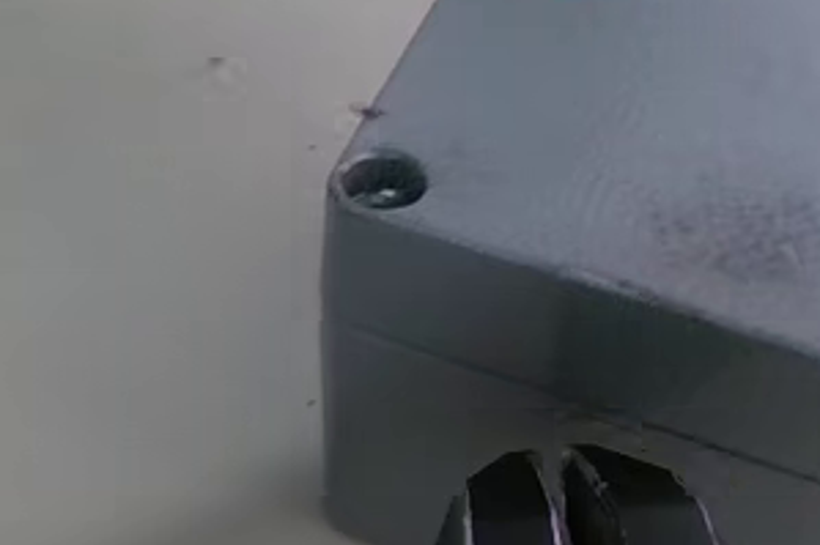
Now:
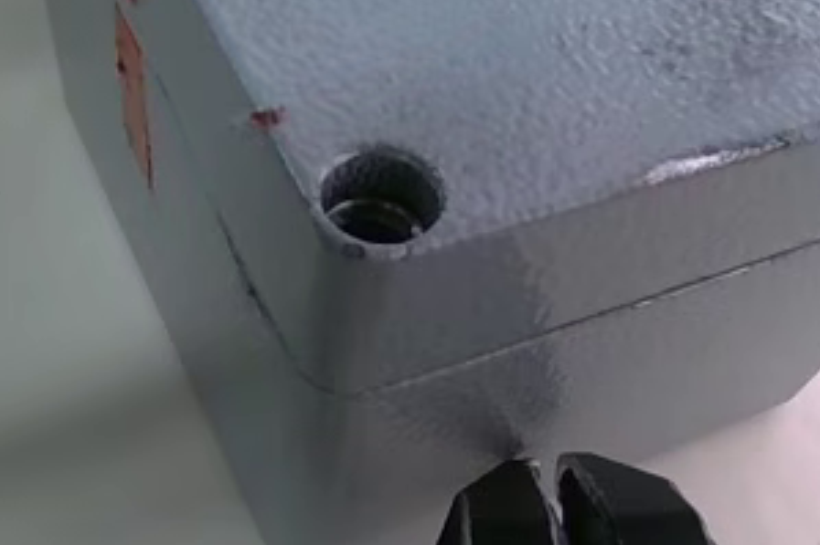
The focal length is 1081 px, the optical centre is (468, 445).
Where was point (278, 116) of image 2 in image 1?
moved
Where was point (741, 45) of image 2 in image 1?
moved
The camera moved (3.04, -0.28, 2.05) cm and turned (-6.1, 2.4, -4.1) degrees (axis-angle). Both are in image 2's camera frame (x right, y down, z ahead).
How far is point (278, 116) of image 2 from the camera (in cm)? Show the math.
In image 1: it moved, so can't triangulate
Depth ≈ 7.0 cm
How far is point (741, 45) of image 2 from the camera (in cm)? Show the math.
In image 1: it moved, so can't triangulate
Depth ≈ 8.2 cm
